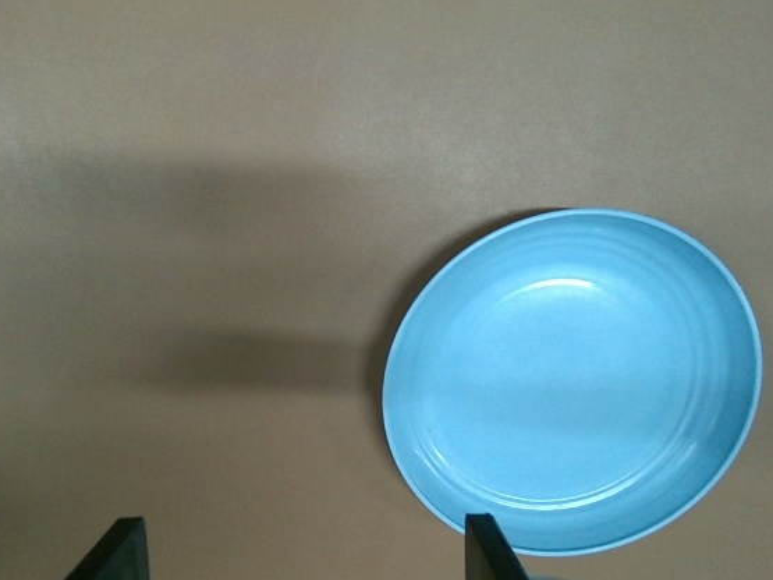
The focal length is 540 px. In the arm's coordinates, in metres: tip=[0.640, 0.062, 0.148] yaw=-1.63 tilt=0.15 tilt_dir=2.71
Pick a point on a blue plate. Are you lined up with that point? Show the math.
Blue plate: at (570, 378)
Spot straight below the gripper: (335, 362)
Gap right in the picture ≈ 0.134 m
Gap up in the picture ≈ -0.008 m
Picture right, in the arm's axes = (cos(yaw), sin(yaw)) = (cos(-1.63), sin(-1.63)) = (-0.059, -0.998)
Picture up, in the arm's axes = (-sin(yaw), cos(yaw)) = (0.998, -0.059)
Move = gap right × picture right + gap up × picture up = 0.134 × (-0.059, -0.998) + (-0.008) × (0.998, -0.059) = (-0.016, -0.133) m
New position = tip + move = (0.640, 0.062) + (-0.016, -0.133) = (0.624, -0.071) m
Distance to move = √((-0.016)² + (-0.133)²) = 0.134 m
Lined up (within 0.02 m)? 0.134 ≥ 0.02, so no
